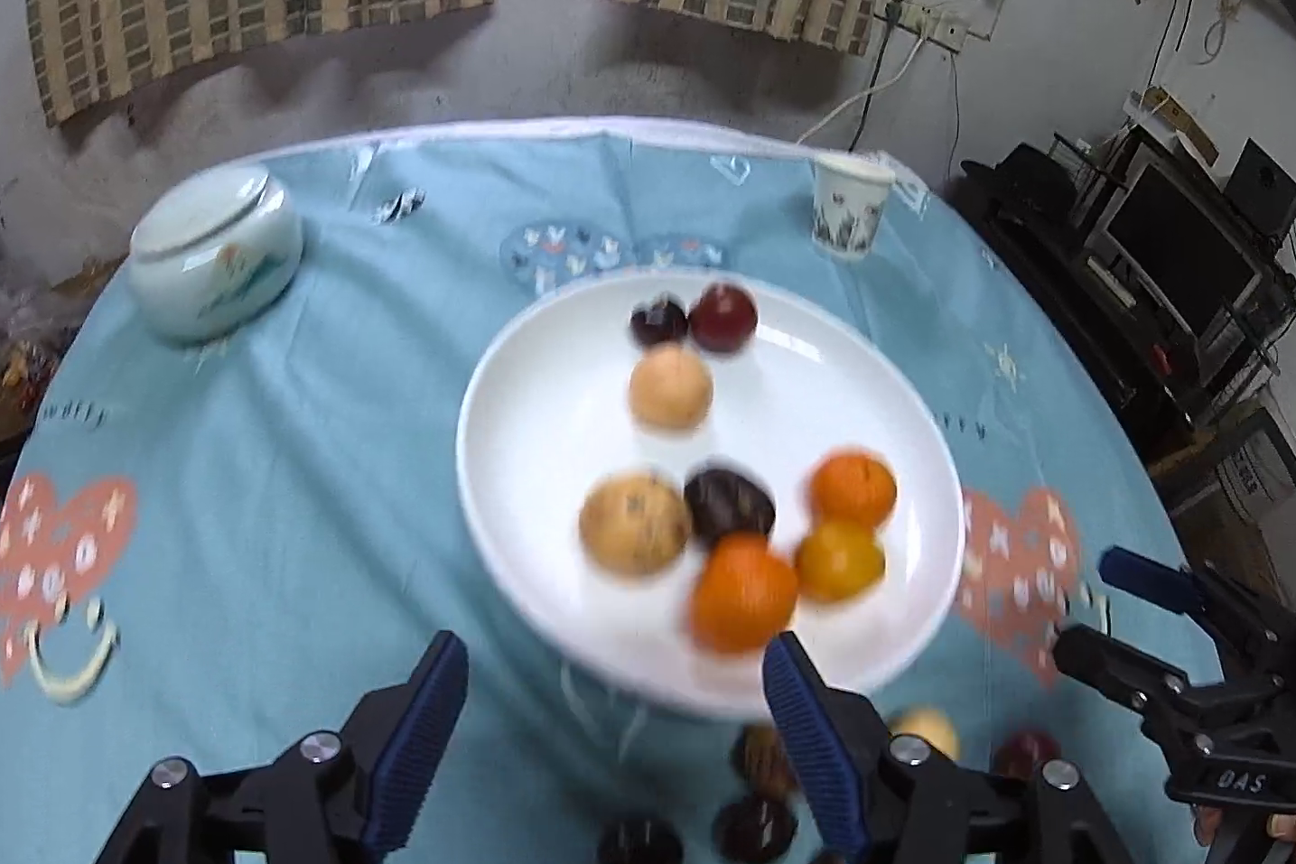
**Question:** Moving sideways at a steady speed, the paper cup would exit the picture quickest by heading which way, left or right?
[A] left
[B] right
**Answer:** [B]

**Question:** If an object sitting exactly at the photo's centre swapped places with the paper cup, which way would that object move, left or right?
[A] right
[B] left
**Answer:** [A]

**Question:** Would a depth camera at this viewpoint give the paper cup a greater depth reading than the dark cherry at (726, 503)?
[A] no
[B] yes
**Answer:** [B]

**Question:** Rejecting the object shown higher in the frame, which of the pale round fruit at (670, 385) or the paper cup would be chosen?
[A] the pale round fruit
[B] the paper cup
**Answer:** [A]

